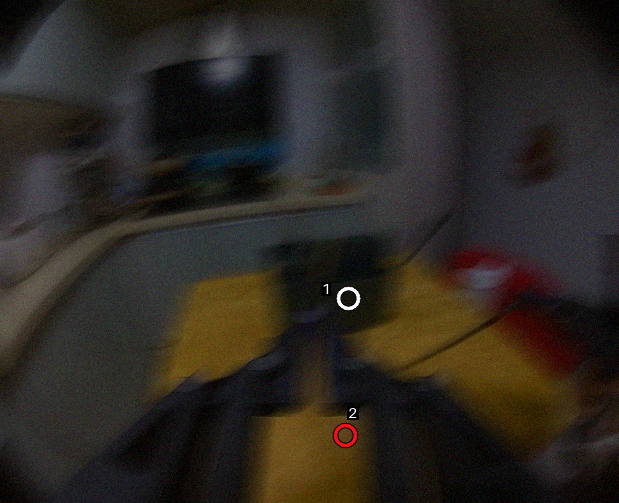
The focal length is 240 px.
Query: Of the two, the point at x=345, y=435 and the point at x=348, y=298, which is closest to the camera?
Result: the point at x=345, y=435
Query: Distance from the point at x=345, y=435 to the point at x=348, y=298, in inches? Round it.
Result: roughly 8 inches
